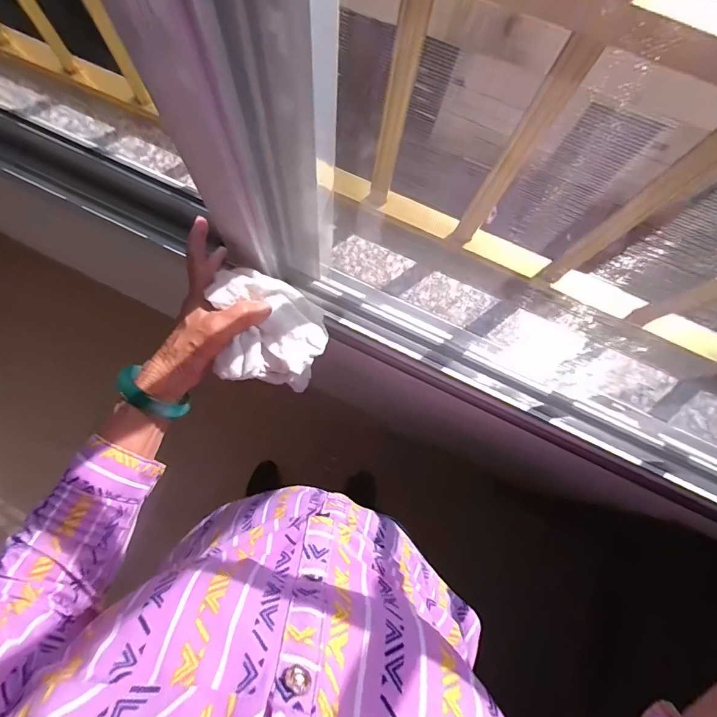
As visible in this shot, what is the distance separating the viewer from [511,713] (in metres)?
0.616

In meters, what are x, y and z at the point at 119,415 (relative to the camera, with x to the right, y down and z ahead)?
(-0.195, 0.046, 0.321)

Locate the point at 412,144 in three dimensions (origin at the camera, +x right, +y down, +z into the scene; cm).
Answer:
(6.5, -27.0, 52.0)

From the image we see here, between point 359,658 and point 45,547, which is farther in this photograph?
point 45,547

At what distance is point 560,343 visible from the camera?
56.6 centimetres

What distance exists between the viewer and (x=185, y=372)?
1.086 feet

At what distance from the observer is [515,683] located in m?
0.634

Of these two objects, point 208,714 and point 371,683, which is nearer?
point 208,714

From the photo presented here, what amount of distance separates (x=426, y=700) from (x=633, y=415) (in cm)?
46.5

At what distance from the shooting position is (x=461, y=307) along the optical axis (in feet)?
1.854

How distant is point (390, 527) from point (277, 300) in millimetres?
264

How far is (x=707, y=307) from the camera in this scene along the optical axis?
1.662 ft

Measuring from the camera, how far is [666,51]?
14.48 inches

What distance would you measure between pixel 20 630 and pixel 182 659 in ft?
0.419

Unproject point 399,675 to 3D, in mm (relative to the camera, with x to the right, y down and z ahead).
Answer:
(19, 163, 220)

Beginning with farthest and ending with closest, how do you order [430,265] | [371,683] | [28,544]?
[430,265] > [28,544] > [371,683]

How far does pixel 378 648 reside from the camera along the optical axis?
9.03 inches

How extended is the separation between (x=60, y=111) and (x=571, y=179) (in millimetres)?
715

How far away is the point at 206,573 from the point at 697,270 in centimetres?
57.8

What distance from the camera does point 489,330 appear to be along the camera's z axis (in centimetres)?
56.1

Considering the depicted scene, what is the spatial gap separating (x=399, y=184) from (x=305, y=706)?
1.776ft

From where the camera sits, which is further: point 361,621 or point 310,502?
point 310,502

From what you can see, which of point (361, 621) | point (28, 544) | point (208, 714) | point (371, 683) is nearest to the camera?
point (208, 714)
